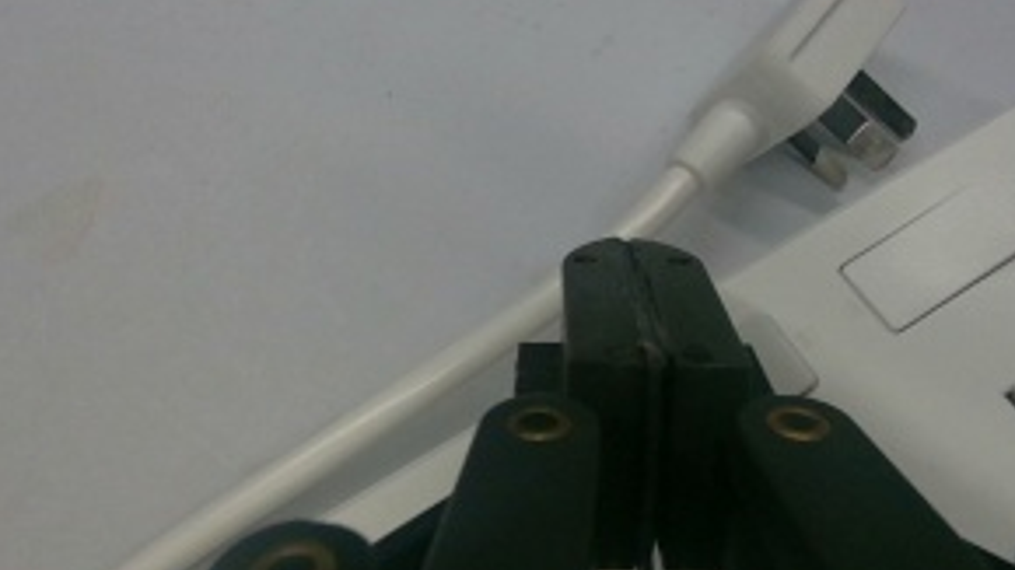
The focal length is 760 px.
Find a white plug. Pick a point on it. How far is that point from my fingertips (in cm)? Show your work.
Where the fingertips would meet: at (618, 302), depth ~ 11.2 cm
White plug: at (792, 71), depth ~ 13.3 cm
Ahead = object depth - fingertip depth = 13.3 - 11.2 = 2.1 cm
Right of the fingertips ~ 3.2 cm
Down from the fingertips ~ -3.9 cm
Total distance = sqrt(ahead**2 + right**2 + down**2) = sqrt(2.1**2 + 3.2**2 + (-3.9)**2) = 5.5 cm
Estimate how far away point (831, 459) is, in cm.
6.5
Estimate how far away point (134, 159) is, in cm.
17.9
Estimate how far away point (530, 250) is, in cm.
16.0
